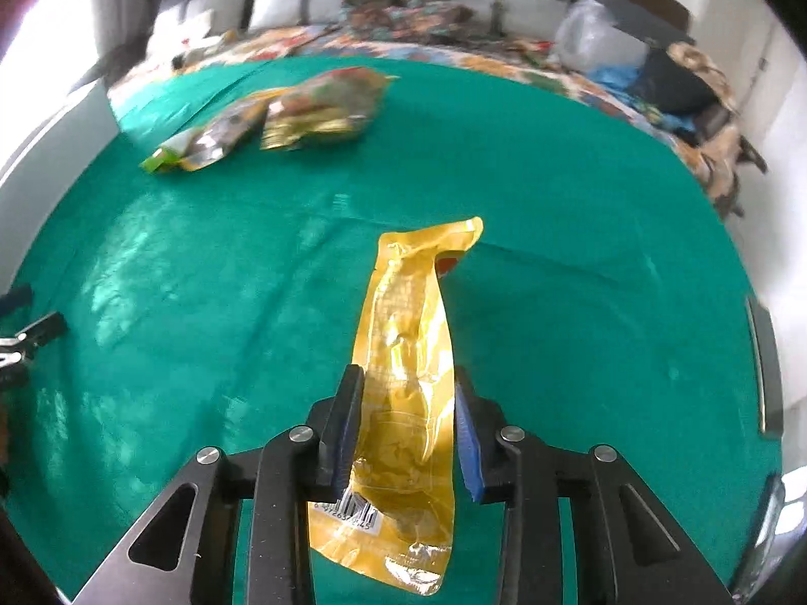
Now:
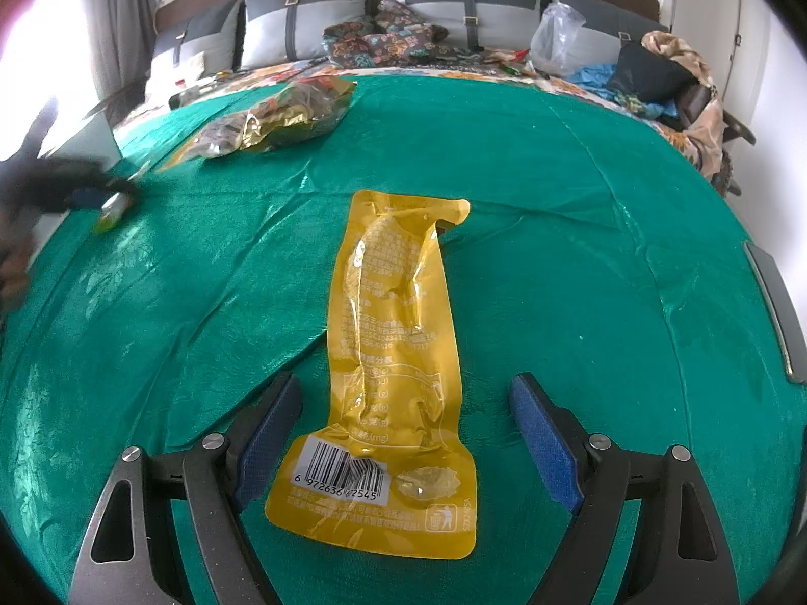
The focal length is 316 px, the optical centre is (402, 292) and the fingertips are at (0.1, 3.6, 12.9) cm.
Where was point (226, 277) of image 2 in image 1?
[260, 320]
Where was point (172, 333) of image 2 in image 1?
[208, 382]
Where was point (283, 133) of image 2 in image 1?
[314, 136]
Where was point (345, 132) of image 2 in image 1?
[376, 136]
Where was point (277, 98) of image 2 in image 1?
[311, 94]
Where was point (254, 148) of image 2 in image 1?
[279, 148]
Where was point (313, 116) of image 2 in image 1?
[349, 121]
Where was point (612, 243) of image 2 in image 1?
[623, 286]
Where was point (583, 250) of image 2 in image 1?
[597, 295]
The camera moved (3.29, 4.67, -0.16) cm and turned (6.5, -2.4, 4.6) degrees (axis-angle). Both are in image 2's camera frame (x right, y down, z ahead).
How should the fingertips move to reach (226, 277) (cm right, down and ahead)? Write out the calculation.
Same point in image 1: (260, 320)
Lens distortion: large, but it mostly cancels out here
With the camera's turn undone = (260, 320) rotated by (-6.5, 2.4, -4.6) degrees = (277, 367)
Parallax in y = 367 − 277 = 90 px
Pixels from centre = 367 − 292 = 75 px
Depth = (focal length × move down − pixels from centre × move ahead) ÷ parallax = (316 × 4.67 − 75 × (-0.16)) ÷ 90 = (1475.72 − (-12)) ÷ 90 = 1487.72 ÷ 90 = 16.5 cm
Right of the camera ≈ -10.3 cm
Down from the camera ≈ -0.9 cm
From the fingertips = (right, down, depth) − fingertips = (-10.3, -0.9, 16.5) − (0.1, 3.6, 12.9) = (-10.4, -4.5, 3.6) cm
Between the fingers? no
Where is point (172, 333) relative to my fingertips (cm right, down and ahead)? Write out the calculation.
Same point in image 1: (208, 382)
Lens distortion: too large to triangulate
Depth by eye ≈ 13.6 cm
Right of the camera ≈ -12.4 cm
Down from the camera ≈ 2.2 cm
From the fingertips = (right, down, depth) − fingertips = (-12.4, 2.2, 13.6) − (0.1, 3.6, 12.9) = (-12.5, -1.4, 0.7) cm
Between the fingers? no
